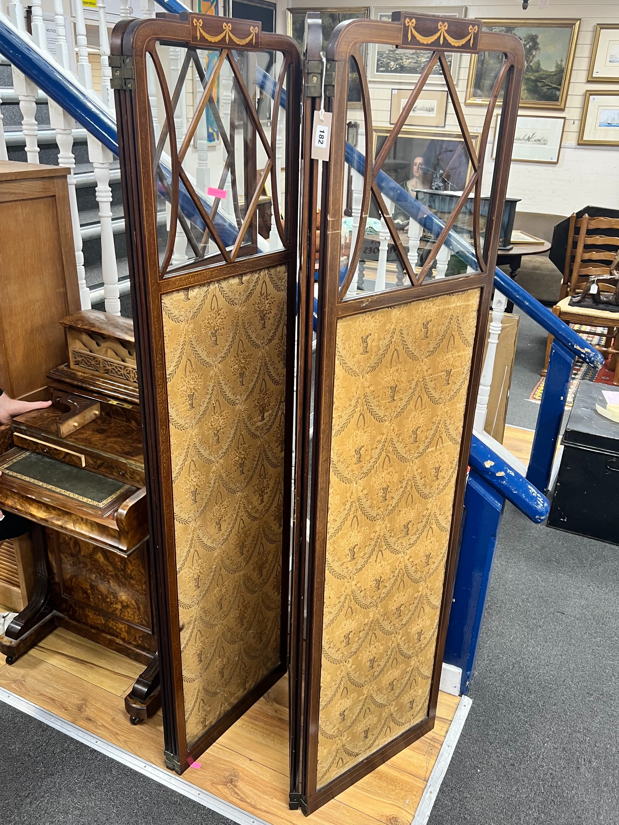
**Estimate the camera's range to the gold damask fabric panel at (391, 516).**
approximately 2.6 metres

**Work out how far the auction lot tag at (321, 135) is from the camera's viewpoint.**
approximately 2.0 metres

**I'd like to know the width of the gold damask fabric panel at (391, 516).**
approximately 0.3 metres

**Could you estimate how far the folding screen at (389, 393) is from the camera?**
approximately 2.4 metres

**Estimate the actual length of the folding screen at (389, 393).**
approximately 1.9 metres

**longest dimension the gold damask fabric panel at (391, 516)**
approximately 1.2 metres

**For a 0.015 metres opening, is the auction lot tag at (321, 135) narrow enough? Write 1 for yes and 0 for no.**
0

